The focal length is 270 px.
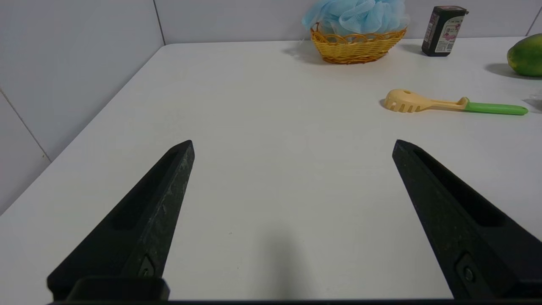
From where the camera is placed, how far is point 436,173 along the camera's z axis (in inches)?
3.87

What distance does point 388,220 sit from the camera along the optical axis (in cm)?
22.4

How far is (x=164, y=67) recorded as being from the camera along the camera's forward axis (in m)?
0.51

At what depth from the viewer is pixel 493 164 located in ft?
0.90

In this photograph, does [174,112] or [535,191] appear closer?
[535,191]

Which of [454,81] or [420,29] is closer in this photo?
[454,81]

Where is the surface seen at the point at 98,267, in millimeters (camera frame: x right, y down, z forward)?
(-40, 26, 63)

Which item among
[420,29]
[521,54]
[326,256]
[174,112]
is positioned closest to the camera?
[326,256]

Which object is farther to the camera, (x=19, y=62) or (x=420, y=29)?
(x=420, y=29)

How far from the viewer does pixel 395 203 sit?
238mm

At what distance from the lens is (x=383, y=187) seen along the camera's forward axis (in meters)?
0.25

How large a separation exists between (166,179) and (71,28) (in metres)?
0.36

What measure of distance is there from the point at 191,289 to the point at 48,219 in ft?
0.51

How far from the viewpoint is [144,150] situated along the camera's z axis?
30.9cm

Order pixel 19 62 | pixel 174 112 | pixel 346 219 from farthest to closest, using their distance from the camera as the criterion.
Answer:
pixel 174 112
pixel 19 62
pixel 346 219

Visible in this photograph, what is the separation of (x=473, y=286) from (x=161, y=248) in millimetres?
91

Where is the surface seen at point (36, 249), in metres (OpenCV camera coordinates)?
(-0.185, 0.075, 0.213)

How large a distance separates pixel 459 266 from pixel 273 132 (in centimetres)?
26.1

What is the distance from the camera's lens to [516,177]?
0.847 feet

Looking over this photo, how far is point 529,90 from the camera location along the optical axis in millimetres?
397

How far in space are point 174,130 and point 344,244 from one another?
0.24 m

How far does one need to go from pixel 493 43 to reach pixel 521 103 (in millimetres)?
277

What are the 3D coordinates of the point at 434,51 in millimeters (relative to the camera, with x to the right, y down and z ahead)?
(306, -193, 505)
